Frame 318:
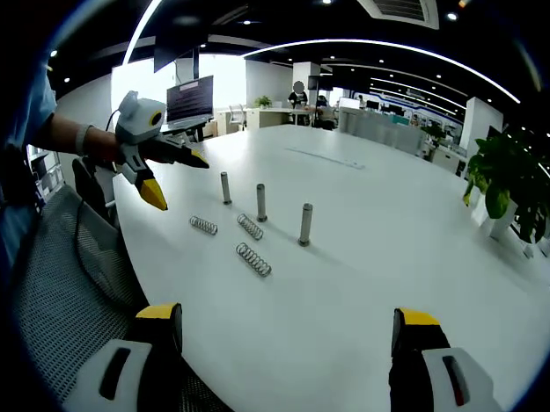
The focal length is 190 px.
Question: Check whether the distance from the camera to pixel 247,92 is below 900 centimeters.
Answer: Yes

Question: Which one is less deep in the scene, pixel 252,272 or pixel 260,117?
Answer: Pixel 252,272

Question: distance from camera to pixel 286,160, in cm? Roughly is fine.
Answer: 54 centimeters

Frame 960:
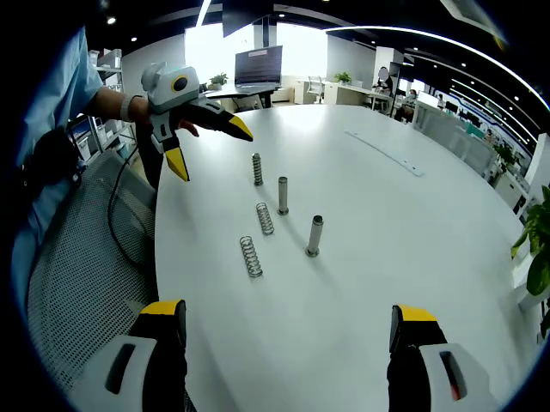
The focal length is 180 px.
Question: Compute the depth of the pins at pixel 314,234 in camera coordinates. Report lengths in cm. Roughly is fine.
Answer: 19 centimeters

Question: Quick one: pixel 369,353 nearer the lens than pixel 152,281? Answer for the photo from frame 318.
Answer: Yes

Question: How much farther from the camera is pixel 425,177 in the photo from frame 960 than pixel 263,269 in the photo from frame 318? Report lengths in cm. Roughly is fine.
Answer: 17 centimeters

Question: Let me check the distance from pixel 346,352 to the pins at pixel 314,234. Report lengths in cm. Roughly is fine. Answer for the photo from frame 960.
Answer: 13 centimeters

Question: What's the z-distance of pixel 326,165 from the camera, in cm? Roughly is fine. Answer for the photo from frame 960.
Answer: 37 centimeters

